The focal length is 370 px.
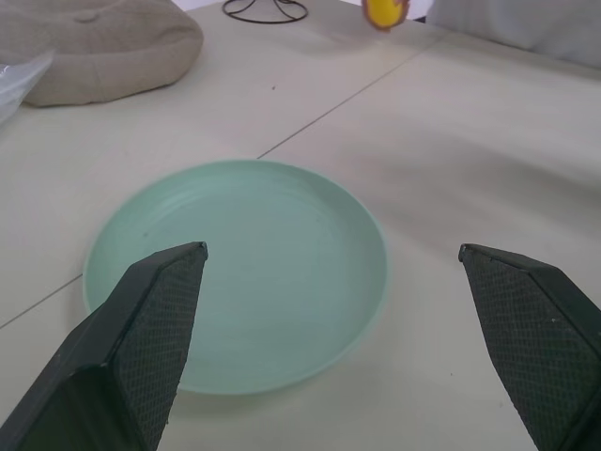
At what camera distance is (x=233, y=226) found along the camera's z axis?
0.926ft

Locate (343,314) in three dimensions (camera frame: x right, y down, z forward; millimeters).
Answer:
(26, 54, 230)

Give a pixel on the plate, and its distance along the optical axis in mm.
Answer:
(235, 272), 252 mm

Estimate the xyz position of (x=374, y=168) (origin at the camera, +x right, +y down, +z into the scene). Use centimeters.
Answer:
(6.9, -5.5, 35.3)

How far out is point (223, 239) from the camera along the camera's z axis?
273 mm

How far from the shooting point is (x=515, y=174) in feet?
1.173

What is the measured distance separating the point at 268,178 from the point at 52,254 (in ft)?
0.550

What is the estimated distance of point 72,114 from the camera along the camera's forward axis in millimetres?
402

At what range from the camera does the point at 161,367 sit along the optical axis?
0.236ft

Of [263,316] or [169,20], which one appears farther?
[169,20]

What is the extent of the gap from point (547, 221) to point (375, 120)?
7.95 inches

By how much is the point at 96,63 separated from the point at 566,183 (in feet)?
1.648

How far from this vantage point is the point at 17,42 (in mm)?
403

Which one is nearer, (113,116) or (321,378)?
(321,378)

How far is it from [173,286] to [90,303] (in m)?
0.171

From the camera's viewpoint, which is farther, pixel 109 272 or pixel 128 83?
pixel 128 83

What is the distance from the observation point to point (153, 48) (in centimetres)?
44.3

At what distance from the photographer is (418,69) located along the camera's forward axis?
0.537 metres
